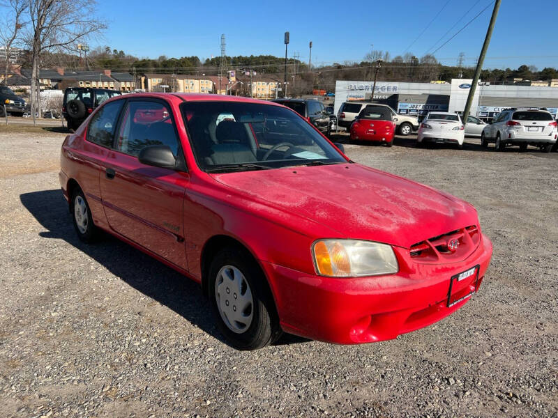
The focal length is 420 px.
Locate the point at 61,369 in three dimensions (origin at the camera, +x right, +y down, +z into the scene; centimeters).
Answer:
(-128, 94, 248)

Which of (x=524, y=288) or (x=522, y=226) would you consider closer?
(x=524, y=288)

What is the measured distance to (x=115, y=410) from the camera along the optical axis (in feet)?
7.07

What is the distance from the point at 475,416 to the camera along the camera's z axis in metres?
2.17

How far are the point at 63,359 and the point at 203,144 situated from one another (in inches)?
65.8

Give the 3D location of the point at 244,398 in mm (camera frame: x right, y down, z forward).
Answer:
(-185, 1017, 2266)

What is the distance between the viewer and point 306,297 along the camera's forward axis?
2232 mm

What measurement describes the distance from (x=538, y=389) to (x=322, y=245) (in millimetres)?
1495

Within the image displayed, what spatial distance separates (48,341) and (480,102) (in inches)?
2256

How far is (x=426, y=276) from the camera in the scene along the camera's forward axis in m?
2.29

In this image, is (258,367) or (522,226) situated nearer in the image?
(258,367)

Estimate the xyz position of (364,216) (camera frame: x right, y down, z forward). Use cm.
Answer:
(49, 4, 242)

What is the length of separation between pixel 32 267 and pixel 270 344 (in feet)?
8.75

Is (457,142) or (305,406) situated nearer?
(305,406)

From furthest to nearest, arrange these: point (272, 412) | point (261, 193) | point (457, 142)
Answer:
1. point (457, 142)
2. point (261, 193)
3. point (272, 412)

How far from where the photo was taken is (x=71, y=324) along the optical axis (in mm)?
2988

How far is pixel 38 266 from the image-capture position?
4012 mm

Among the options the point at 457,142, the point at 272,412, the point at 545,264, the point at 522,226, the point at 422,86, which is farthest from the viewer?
the point at 422,86

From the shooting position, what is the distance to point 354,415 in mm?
2160

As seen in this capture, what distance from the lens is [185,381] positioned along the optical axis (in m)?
2.40

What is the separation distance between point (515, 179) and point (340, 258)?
918 centimetres

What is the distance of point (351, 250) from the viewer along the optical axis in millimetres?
2221

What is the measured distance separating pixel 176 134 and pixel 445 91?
58550 mm
